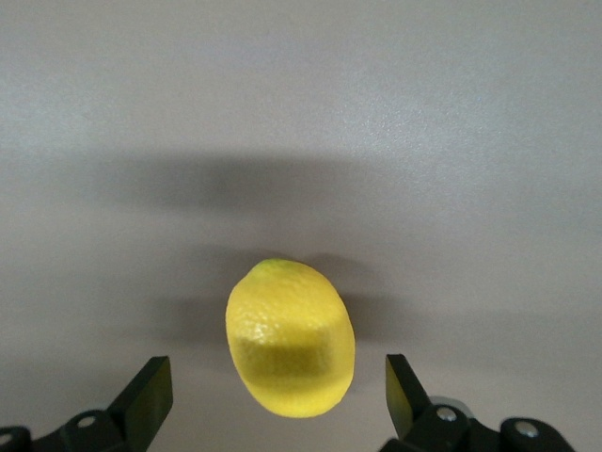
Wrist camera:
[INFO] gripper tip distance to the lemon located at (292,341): 1.5 cm.
